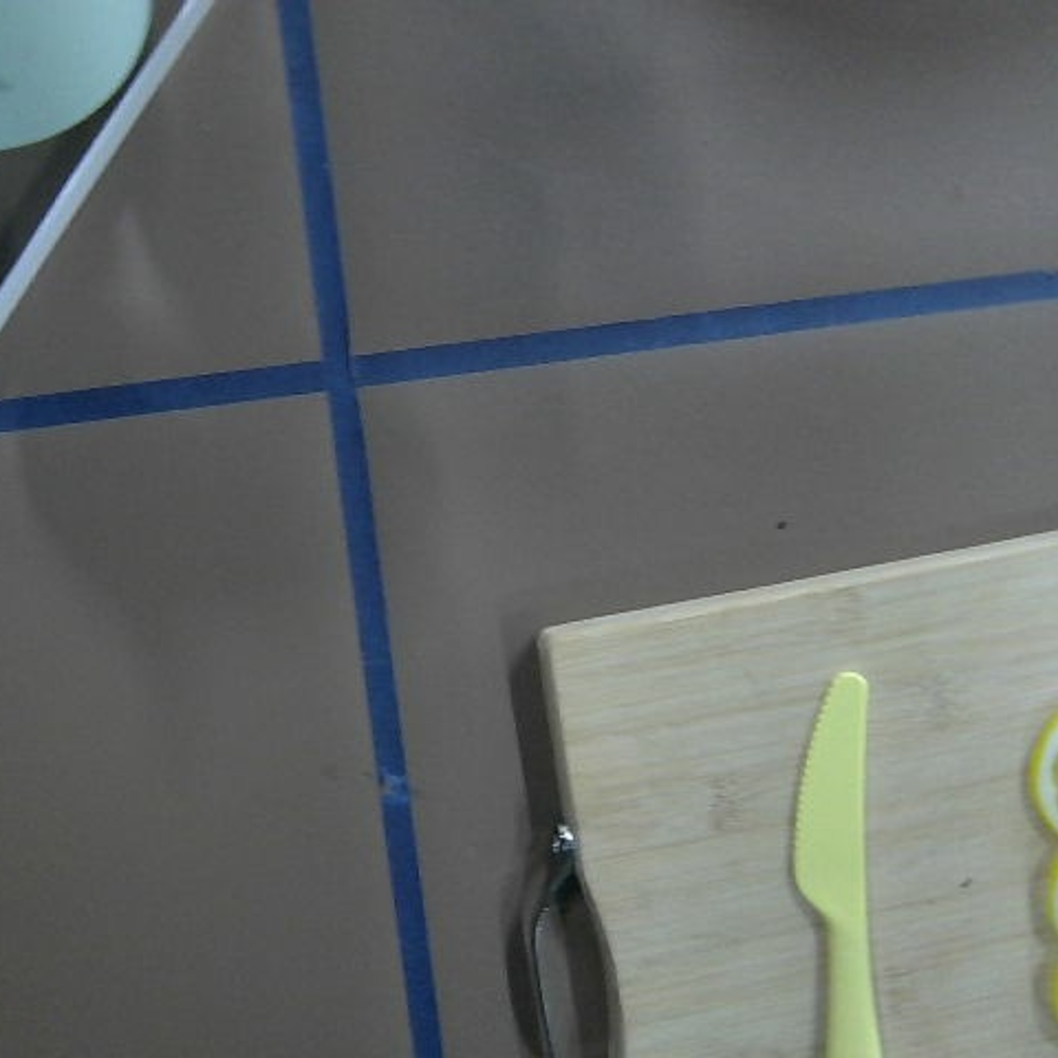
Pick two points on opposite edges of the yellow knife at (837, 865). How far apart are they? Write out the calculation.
True size ≈ 2.3 cm
Edge pixels: (794, 867), (865, 864)
Size in pixels = sqrt((865 - 794)^2 + (867 - 864)^2) = 71 px
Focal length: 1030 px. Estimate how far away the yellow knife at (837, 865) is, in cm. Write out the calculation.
Depth = focal length * true size / size in pixels = 1030 * 2.3 / 71 = 33.4 cm
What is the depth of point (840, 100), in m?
0.329
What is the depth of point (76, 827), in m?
0.327
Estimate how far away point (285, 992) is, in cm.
33.5
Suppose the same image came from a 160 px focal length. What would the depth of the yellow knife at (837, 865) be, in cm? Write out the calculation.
Depth = focal length * true size / size in pixels = 160 * 2.3 / 71 = 5.2 cm
